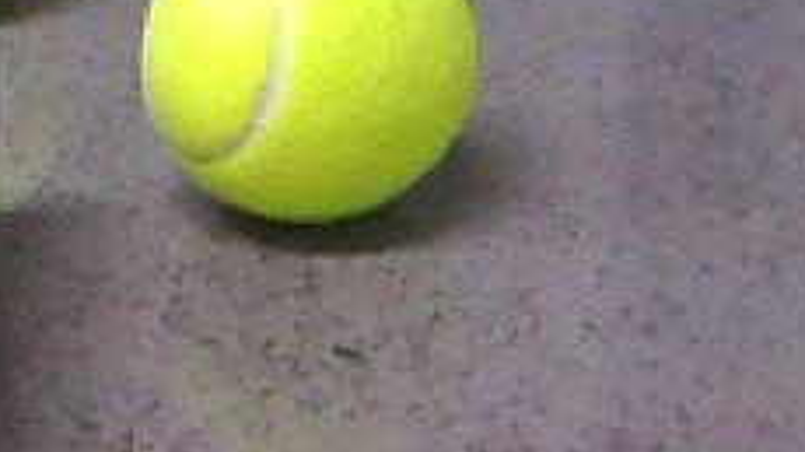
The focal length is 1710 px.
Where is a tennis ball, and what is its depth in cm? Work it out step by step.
Pixel: (306, 43)
Endpoints: (141, 54), (477, 54)
Size in pixels = 477 - 141 = 336 px
True size: about 6.4 cm
Distance = focal length * true size / size in pixels = 1710 * 6.4 / 336 = 32.6 cm
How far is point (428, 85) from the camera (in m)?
0.319
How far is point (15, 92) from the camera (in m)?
0.405
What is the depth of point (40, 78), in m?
0.411
